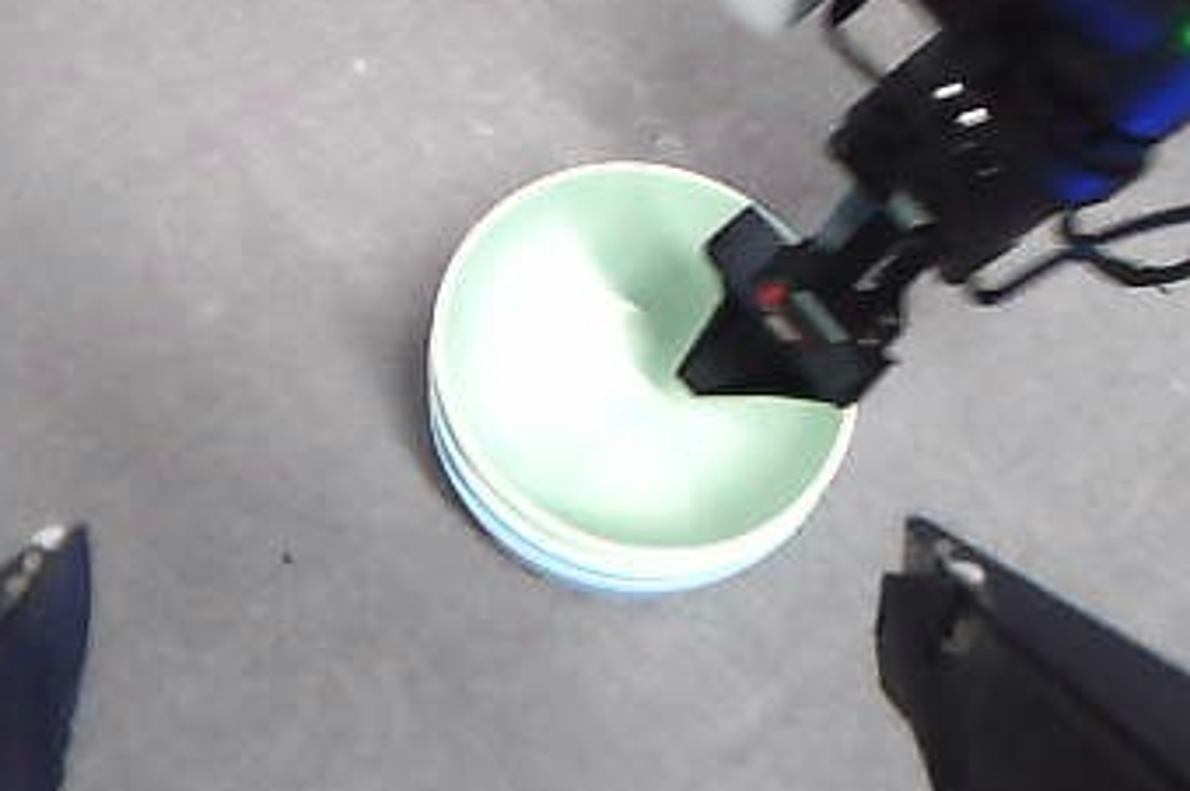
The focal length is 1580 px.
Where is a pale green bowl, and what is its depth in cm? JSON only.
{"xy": [579, 292], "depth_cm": 58.3}
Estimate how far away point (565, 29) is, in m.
0.691
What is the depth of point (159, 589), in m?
0.549
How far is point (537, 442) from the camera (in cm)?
55.5
